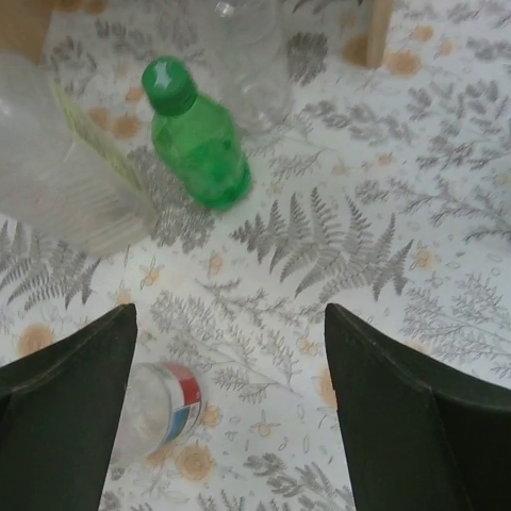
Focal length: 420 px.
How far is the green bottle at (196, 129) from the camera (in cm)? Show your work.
True span ≈ 5.7 cm
Opposite edges: (162, 158), (224, 108)
Apparent span = √((224 − 162)² + (158 − 108)²) = 80 px
Depth = focal length × true span / apparent span = 420 × 5.7 / 80 = 29.9 cm
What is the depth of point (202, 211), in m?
0.400
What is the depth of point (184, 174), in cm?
32.4
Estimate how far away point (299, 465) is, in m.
0.329
